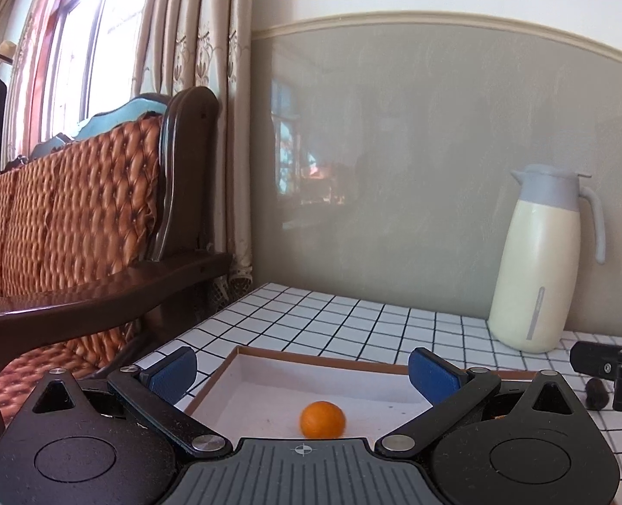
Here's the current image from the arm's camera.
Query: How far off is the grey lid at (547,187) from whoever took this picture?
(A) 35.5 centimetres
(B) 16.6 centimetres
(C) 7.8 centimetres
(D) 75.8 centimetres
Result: A
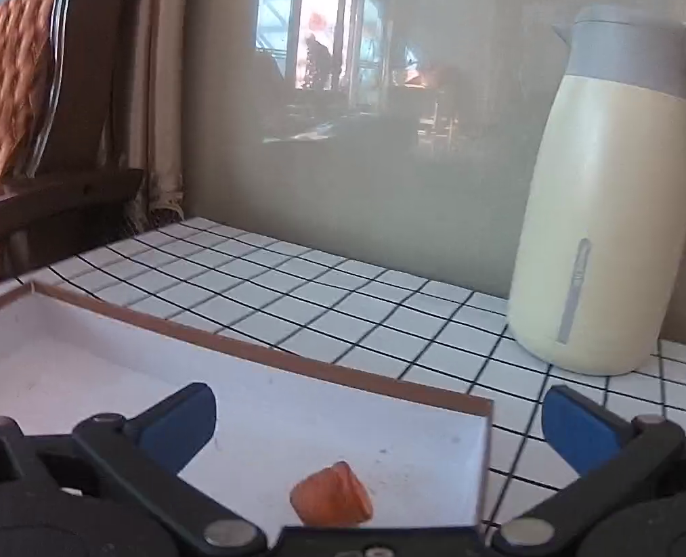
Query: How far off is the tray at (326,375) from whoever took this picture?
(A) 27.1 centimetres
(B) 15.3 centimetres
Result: A
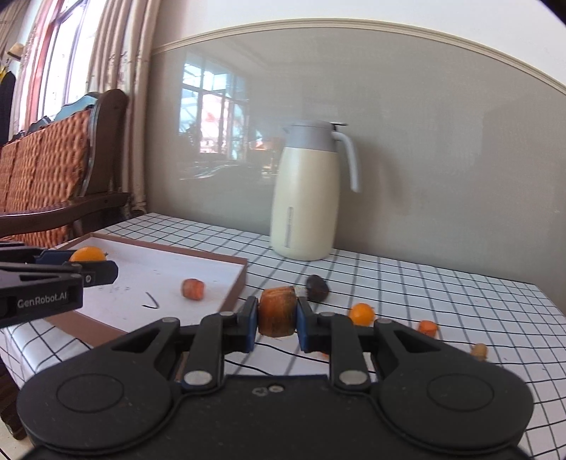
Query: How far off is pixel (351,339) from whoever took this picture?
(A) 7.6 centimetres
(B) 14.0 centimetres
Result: A
